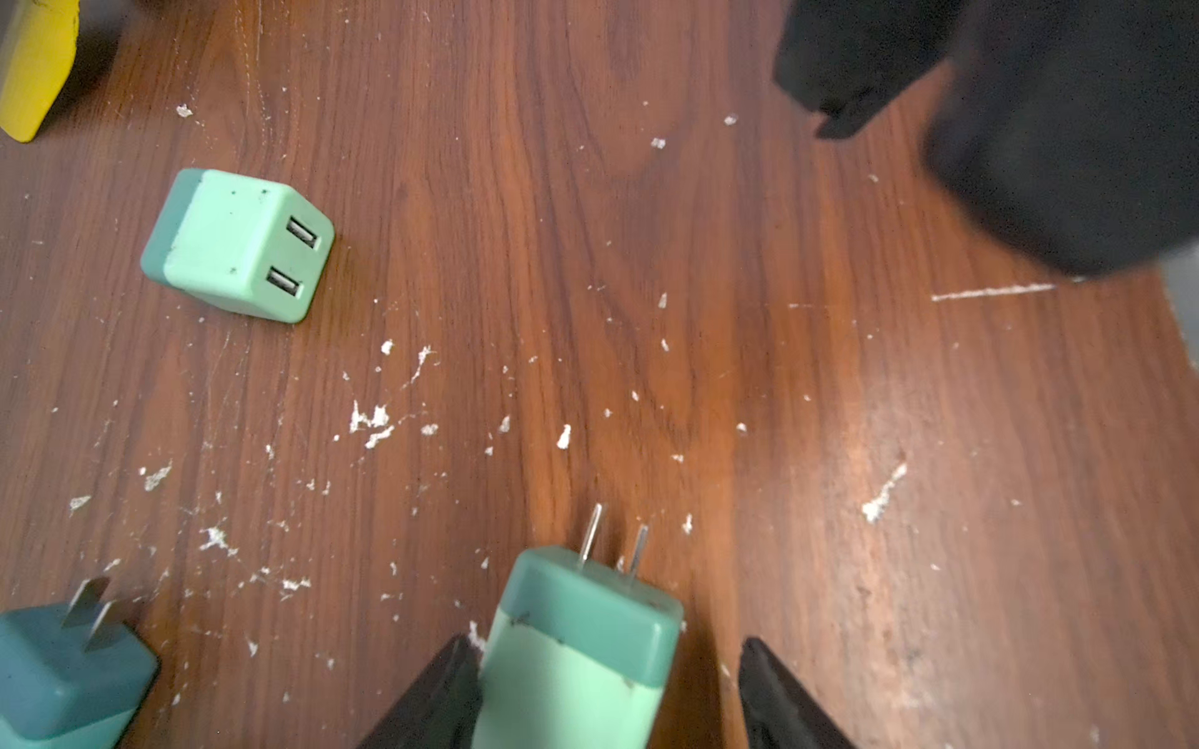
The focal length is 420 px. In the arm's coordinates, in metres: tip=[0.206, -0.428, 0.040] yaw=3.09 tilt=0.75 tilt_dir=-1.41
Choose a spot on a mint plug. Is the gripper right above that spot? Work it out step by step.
Mint plug: at (577, 649)
Going straight down, the gripper lands at: (600, 645)
Error right in the picture ≈ -0.004 m
Error up in the picture ≈ 0.000 m
Picture right, in the arm's axes = (cos(yaw), sin(yaw)) = (cos(3.09), sin(3.09)) = (-0.999, 0.052)
Picture up, in the arm's axes = (-sin(yaw), cos(yaw)) = (-0.052, -0.999)
Move = error right · picture right + error up · picture up = -0.004 · (-0.999, 0.052) + 0.000 · (-0.052, -0.999) = (0.004, 0.000) m
New position = tip + move = (0.206, -0.428) + (0.004, 0.000) = (0.210, -0.428) m
Length of the move = √(0.004² + 0.000²) = 0.004 m
Lined up (within 0.02 m)? 0.004 < 0.02, so yes
